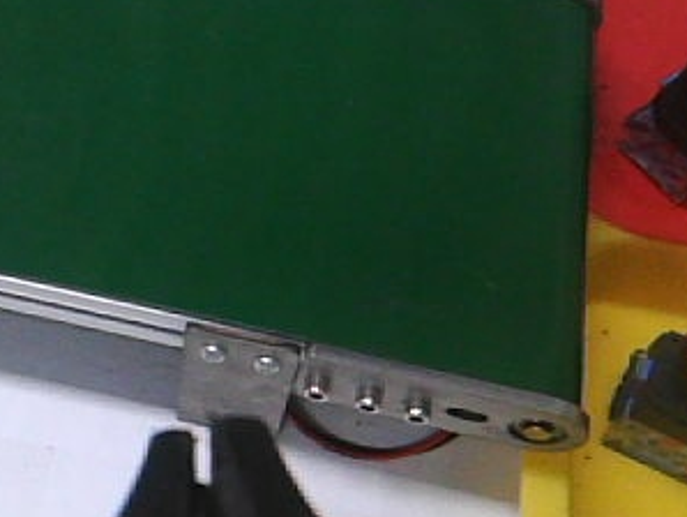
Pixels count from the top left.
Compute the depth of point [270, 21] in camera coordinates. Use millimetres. Approximately 369 millimetres.
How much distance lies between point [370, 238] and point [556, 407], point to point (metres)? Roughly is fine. Straight line: 0.07 metres.
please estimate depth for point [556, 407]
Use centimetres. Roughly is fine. Somewhere near 32 centimetres.
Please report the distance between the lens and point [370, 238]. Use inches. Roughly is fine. Depth: 13 inches.
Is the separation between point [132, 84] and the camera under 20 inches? Yes
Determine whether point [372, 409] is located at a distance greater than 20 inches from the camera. No
